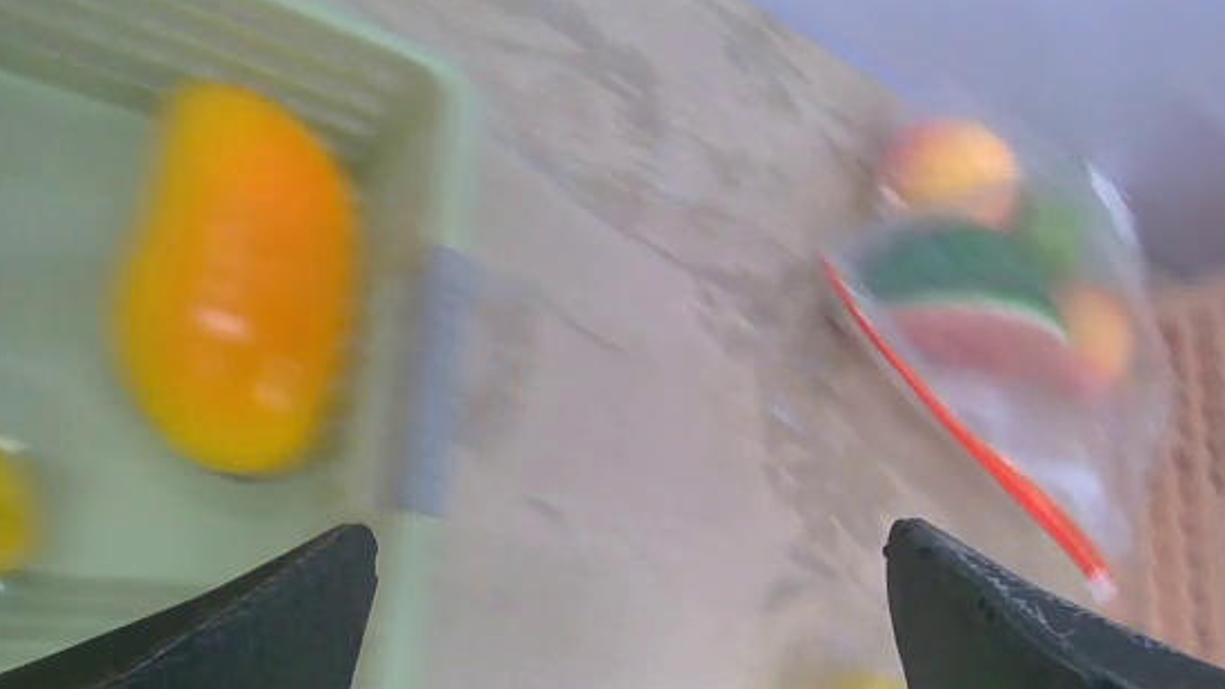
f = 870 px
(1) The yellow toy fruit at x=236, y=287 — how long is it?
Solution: 4.4 inches.
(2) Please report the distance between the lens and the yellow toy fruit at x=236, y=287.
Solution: 9.6 inches.
